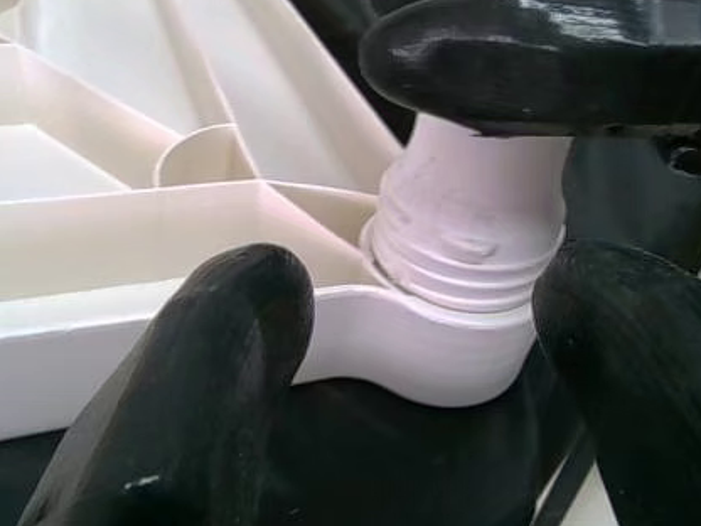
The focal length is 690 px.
**Depth estimate for the spot at pixel <568, 380>, please. [centimeters]**
8.9

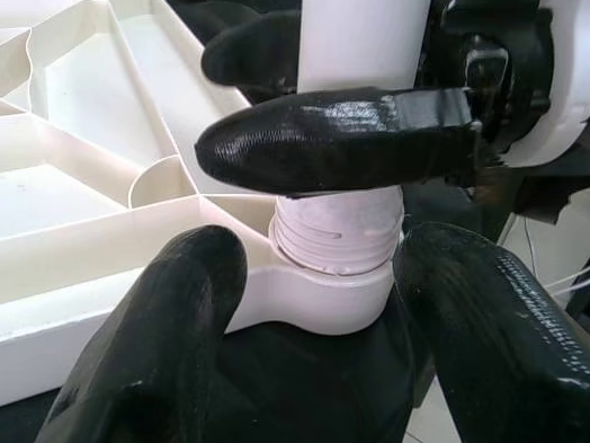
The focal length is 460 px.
**Depth estimate for the spot at pixel <53, 144>, please. [centimeters]**
23.3

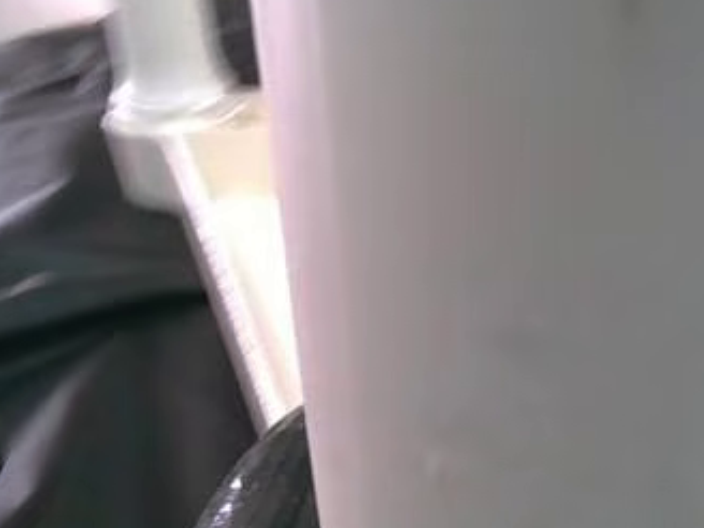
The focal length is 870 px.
**Depth estimate for the spot at pixel <157, 155>, please. [centimeters]**
34.4

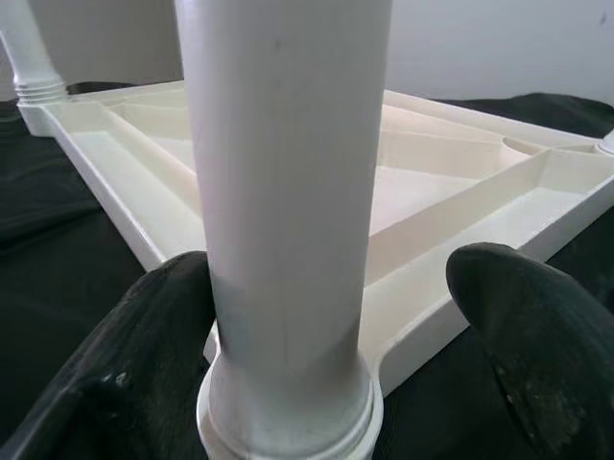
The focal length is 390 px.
**Depth estimate for the spot at pixel <200, 287>, please. [centimeters]**
7.8

